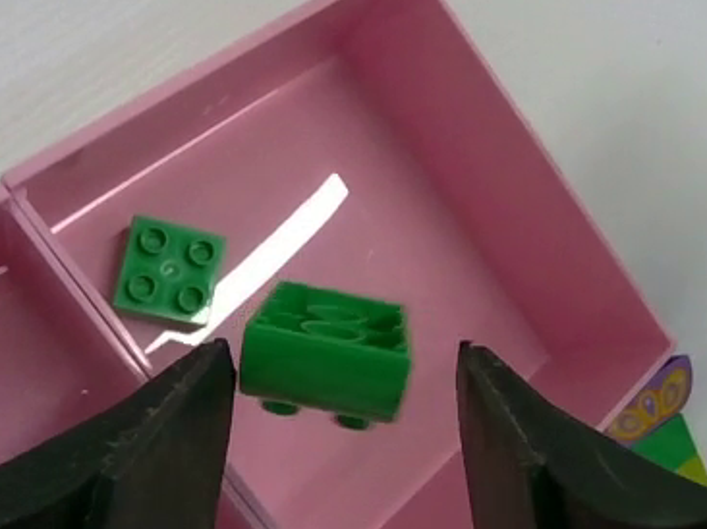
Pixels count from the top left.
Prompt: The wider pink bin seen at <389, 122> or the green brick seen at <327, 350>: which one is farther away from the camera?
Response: The wider pink bin lies farther out.

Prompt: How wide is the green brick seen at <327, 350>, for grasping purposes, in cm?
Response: Just about 3 cm.

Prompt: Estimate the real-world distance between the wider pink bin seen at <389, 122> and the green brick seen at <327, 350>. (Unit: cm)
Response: Estimated: 19 cm.

